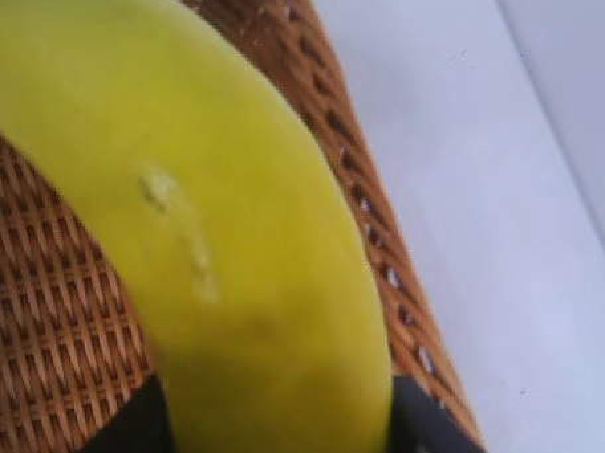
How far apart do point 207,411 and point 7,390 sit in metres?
0.140

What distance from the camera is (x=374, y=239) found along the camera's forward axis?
7.26 inches

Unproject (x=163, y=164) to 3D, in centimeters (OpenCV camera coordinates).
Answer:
(-1.8, -0.8, 8.6)

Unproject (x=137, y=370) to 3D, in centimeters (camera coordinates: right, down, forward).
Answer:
(-5.3, 4.6, 21.6)

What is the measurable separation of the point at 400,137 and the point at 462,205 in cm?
3.9

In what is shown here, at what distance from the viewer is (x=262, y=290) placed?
88mm

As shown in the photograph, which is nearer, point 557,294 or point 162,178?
point 162,178

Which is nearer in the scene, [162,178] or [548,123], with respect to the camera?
[162,178]

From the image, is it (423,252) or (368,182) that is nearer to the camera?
(368,182)

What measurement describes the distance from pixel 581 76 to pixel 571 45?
15 mm

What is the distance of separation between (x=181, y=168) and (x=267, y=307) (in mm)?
21

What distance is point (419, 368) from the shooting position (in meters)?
0.181

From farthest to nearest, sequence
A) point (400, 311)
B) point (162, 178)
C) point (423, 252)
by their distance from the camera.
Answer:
point (423, 252) → point (400, 311) → point (162, 178)

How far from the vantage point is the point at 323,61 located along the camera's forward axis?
186mm

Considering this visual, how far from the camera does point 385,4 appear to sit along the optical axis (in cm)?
28.5

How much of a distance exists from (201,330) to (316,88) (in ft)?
0.363

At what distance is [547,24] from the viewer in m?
0.314

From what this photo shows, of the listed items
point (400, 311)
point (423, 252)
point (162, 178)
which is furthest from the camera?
point (423, 252)

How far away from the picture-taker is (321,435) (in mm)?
91

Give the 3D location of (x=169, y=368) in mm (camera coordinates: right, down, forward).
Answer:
(-18, 20, 93)

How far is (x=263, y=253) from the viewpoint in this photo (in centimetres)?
8.8

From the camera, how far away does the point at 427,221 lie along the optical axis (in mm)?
276
